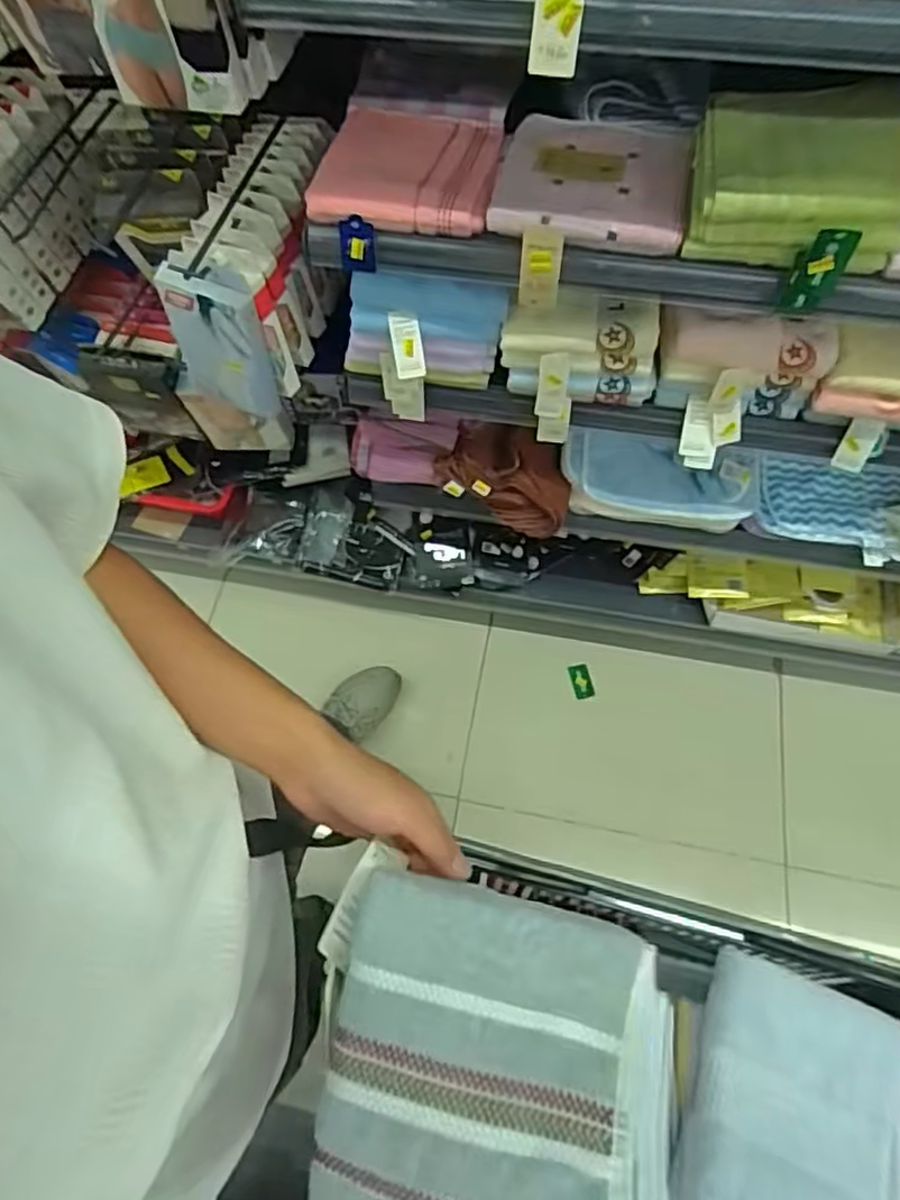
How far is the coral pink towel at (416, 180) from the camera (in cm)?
76.5
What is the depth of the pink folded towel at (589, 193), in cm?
74.4
